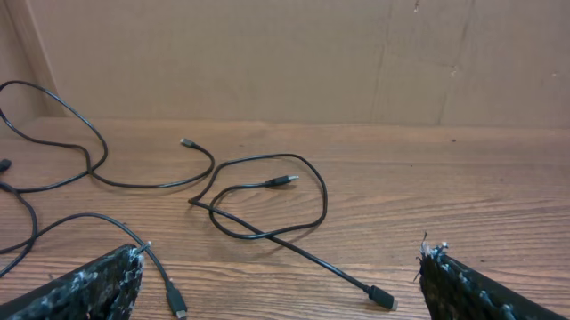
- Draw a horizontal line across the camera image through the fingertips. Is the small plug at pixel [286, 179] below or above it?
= above
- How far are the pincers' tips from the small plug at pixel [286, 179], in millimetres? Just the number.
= 324
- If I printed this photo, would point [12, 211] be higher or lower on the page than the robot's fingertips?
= higher
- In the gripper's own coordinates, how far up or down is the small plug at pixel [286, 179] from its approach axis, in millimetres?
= down: 136
